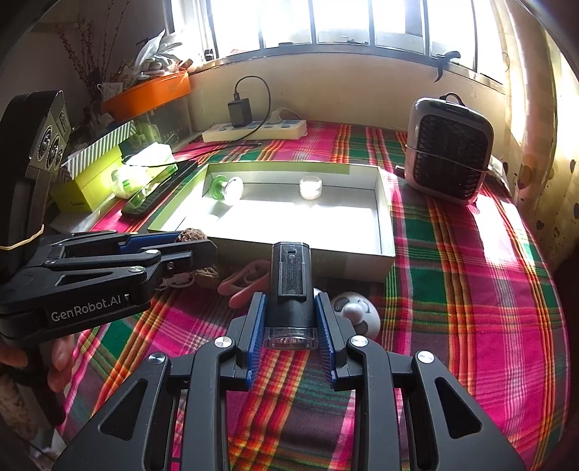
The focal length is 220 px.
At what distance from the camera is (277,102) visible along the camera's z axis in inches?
19.86

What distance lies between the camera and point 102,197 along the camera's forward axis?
1.192 feet

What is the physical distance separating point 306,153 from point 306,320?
335 millimetres

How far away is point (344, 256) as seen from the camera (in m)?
0.16

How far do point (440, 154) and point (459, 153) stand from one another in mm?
26

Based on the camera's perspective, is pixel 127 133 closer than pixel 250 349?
No

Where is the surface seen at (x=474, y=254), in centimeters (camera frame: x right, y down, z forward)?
(20.8, 1.3, 18.3)

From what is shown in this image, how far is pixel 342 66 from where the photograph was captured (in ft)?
1.29

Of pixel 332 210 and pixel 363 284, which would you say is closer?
pixel 363 284

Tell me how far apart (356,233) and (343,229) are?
1.5cm

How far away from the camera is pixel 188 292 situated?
191 mm

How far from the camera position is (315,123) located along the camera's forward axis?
0.50 meters

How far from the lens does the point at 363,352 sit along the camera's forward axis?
71mm

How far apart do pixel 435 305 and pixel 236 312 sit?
6.71 inches

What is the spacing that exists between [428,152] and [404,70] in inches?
13.04

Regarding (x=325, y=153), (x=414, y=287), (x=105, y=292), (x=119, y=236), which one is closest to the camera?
(x=105, y=292)

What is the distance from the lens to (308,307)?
4.21 inches

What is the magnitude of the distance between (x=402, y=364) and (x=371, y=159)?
1.153ft

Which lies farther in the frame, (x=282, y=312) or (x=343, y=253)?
(x=343, y=253)

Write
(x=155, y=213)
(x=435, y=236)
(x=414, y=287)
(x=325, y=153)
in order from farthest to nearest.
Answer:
(x=325, y=153), (x=155, y=213), (x=435, y=236), (x=414, y=287)

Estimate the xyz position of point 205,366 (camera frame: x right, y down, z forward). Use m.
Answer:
(-0.028, 0.042, 0.063)

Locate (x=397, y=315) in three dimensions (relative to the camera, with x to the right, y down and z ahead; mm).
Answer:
(86, 57, 155)

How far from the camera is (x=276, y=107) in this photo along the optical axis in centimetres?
51.5
